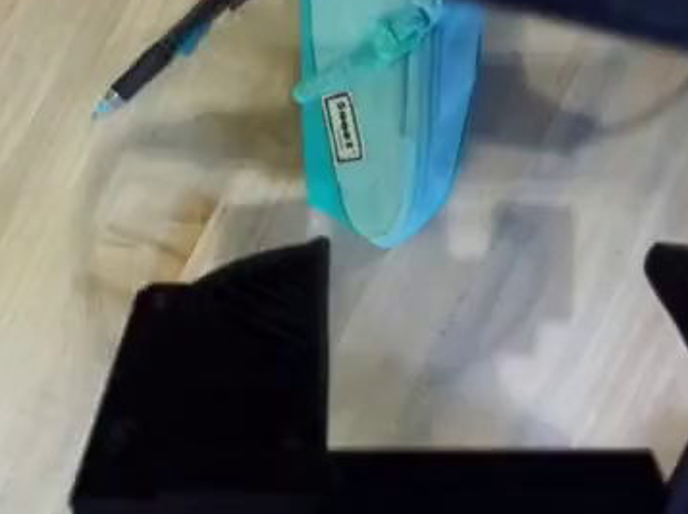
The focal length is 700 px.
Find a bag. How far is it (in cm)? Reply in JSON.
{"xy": [384, 120], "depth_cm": 30.4}
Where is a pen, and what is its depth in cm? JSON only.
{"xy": [193, 24], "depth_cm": 36.5}
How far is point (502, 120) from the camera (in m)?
0.38
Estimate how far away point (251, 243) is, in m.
0.37
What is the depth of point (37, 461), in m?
0.37
